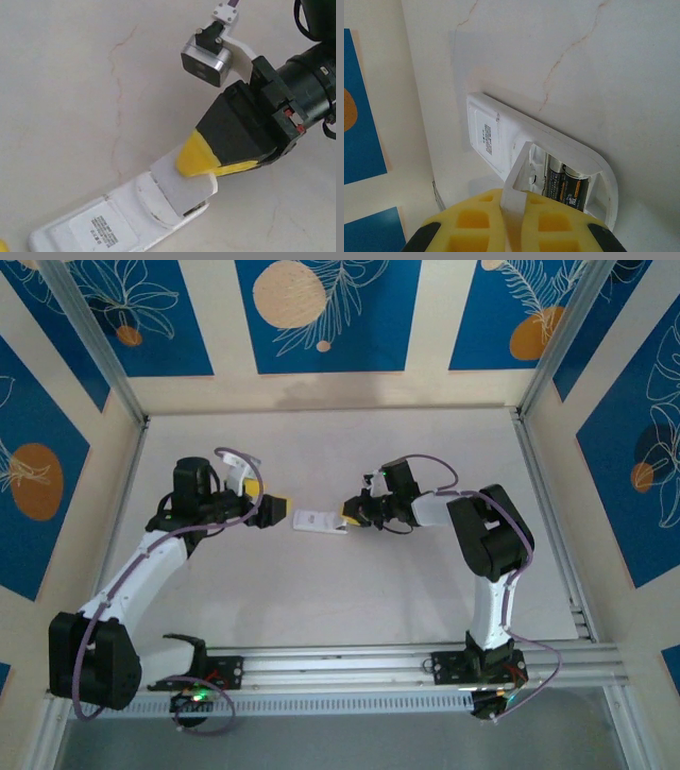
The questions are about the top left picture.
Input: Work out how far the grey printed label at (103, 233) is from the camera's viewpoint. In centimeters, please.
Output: 28.6 centimeters.
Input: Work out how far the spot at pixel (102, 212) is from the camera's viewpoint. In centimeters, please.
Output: 29.5 centimeters.
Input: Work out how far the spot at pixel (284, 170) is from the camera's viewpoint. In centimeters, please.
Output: 40.1 centimeters.
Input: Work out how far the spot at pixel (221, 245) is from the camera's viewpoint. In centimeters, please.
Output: 32.9 centimeters.
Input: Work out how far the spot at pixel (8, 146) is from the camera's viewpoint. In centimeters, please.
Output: 31.8 centimeters.
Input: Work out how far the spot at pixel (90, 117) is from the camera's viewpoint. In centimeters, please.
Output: 36.0 centimeters.
